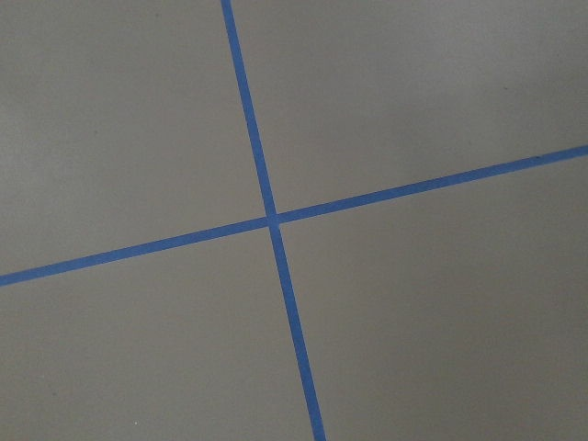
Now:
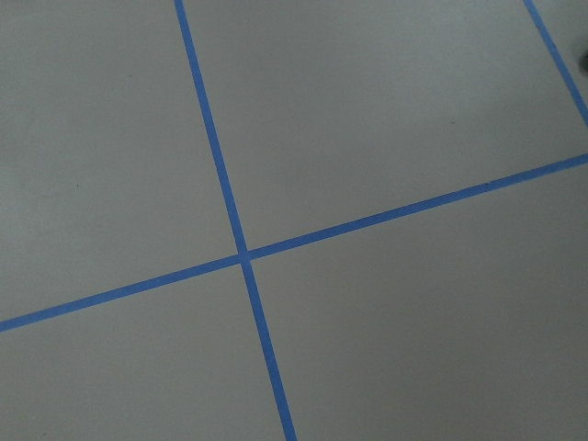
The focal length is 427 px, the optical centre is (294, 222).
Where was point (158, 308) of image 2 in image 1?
[178, 268]
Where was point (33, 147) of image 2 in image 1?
[48, 87]
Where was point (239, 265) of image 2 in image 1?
[267, 229]
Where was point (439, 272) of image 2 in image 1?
[481, 249]
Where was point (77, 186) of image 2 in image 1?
[95, 132]
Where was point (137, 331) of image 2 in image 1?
[155, 291]
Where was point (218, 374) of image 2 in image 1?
[239, 342]
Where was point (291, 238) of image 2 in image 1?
[324, 203]
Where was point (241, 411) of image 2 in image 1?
[262, 381]
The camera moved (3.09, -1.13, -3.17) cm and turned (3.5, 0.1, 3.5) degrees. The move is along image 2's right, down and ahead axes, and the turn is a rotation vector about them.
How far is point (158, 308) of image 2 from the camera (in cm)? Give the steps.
Same point in image 1: (178, 268)
Lens distortion: small
Without the rotation = (178, 268) rotated by (-3.5, -0.1, -3.5) degrees = (180, 302)
Disparity in x = 180 - 158 = 22 px
Pixels from centre = 180 - 294 = -114 px
Depth = (focal length × move right - pixels from centre × move ahead) / disparity = (427 × 3.09 - (-114) × (-3.17)) / 22 = (1319.43 - 361.38) / 22 = 958.05 / 22 = 43.5 cm
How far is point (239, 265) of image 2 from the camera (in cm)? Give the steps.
Same point in image 1: (267, 229)
Lens distortion: small
Without the rotation = (267, 229) rotated by (-3.5, -0.1, -3.5) degrees = (267, 257)
Disparity in x = 267 - 239 = 28 px
Pixels from centre = 267 - 294 = -27 px
Depth = (focal length × move right - pixels from centre × move ahead) / disparity = (427 × 3.09 - (-27) × (-3.17)) / 28 = (1319.43 - 85.59) / 28 = 1233.84 / 28 = 44.1 cm
